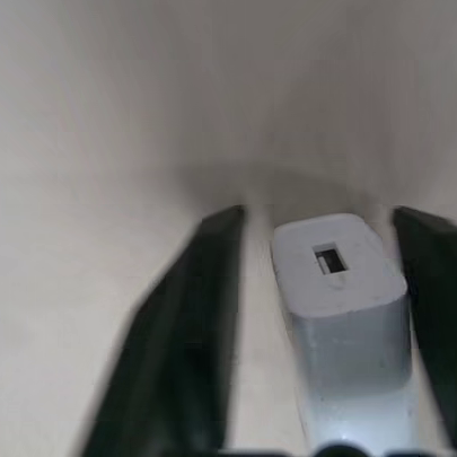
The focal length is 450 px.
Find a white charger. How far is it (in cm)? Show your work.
Pixel: (343, 292)
Edges: (294, 345), (407, 325)
Apparent size = sqrt((407 - 294)^2 + (345 - 325)^2) = 115 px
Real size: about 2.1 cm
Distance from the camera = focal length * real size / apparent size = 450 * 2.1 / 115 = 8.2 cm
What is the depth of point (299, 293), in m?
0.083
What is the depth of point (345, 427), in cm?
8.5
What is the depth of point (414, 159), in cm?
10.7
